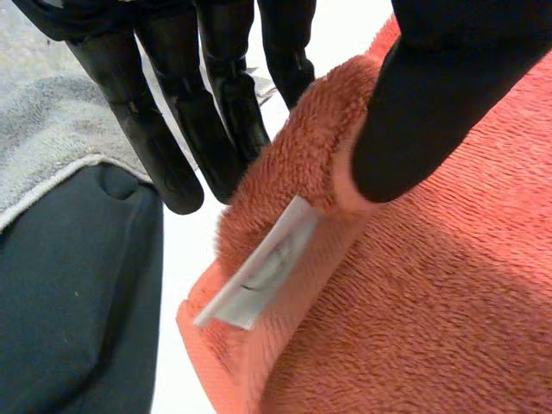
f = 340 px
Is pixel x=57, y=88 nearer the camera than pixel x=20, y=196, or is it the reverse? pixel x=20, y=196
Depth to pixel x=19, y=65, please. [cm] approx. 46.2 centimeters
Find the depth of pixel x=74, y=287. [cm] approx. 16.9 centimeters
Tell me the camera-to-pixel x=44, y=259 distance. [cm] approx. 17.2 centimeters
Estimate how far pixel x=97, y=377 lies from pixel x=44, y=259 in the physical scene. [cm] approx. 6.5 centimeters
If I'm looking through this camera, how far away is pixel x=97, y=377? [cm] approx. 15.6 centimeters
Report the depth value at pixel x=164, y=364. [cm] approx. 17.0 centimeters
